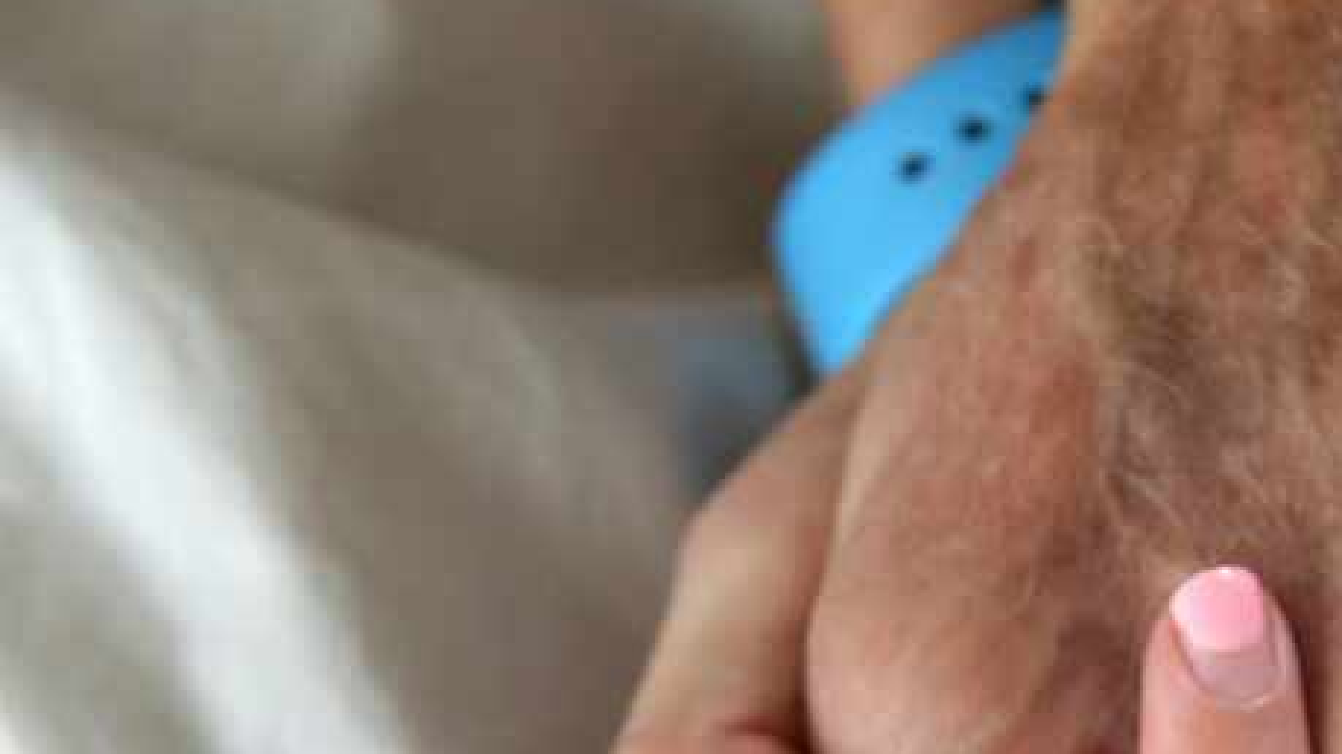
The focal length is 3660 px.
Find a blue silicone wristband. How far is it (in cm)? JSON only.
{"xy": [904, 182], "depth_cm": 37.1}
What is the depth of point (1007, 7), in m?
0.389
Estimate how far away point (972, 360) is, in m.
0.336
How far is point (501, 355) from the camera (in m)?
0.366
